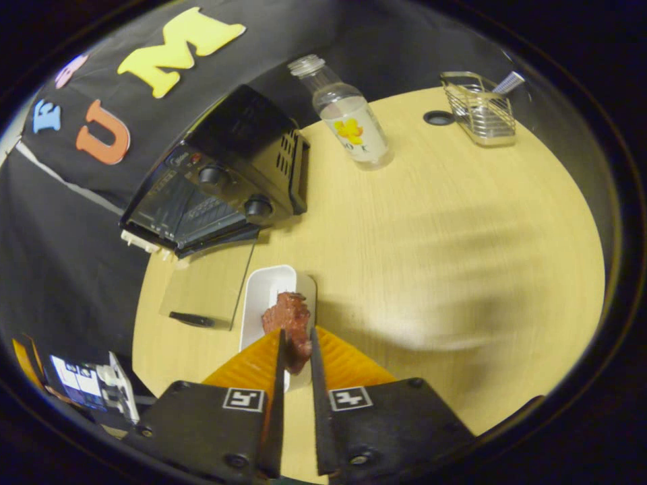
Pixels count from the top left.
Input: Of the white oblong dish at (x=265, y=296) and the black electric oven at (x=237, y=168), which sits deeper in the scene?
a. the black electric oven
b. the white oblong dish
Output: b
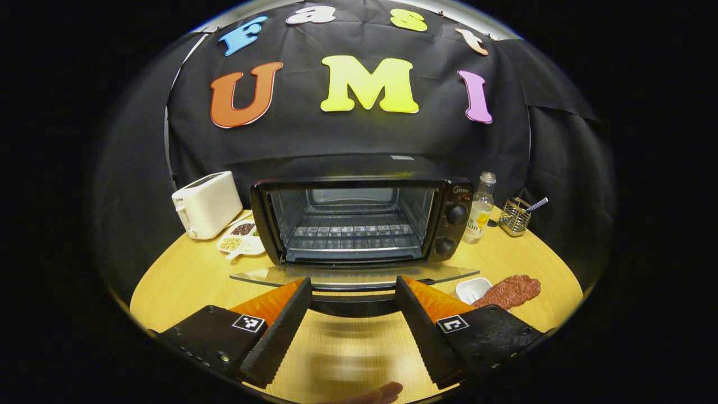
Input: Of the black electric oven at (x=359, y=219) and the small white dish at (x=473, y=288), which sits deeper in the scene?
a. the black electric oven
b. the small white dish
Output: a
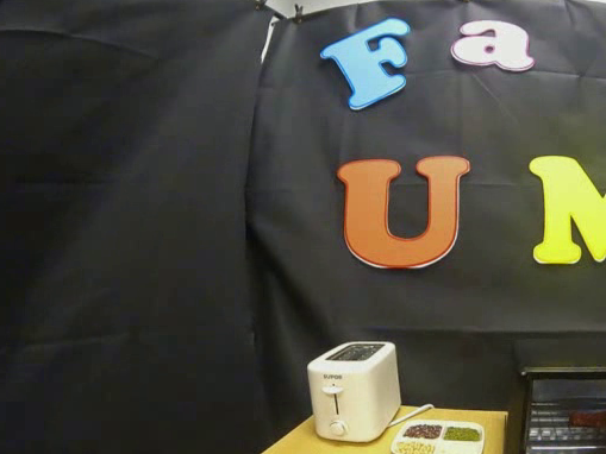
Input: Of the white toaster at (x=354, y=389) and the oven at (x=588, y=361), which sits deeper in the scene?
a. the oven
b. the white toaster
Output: b
